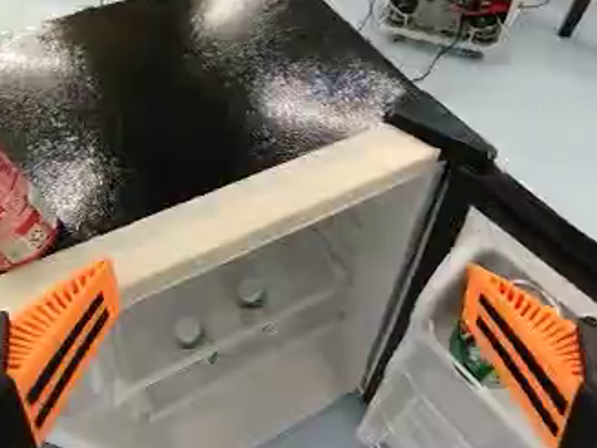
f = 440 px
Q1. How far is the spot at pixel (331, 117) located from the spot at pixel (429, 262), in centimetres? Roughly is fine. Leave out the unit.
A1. 20

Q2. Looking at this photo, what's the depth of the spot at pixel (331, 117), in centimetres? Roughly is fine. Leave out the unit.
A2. 40

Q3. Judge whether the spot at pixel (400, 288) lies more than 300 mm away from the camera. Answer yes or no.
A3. Yes.

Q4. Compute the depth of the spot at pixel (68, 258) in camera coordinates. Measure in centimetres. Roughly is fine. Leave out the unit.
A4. 33

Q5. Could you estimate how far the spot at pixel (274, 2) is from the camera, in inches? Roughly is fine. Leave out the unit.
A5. 20

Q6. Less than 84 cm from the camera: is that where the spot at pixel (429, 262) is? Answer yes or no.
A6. Yes.

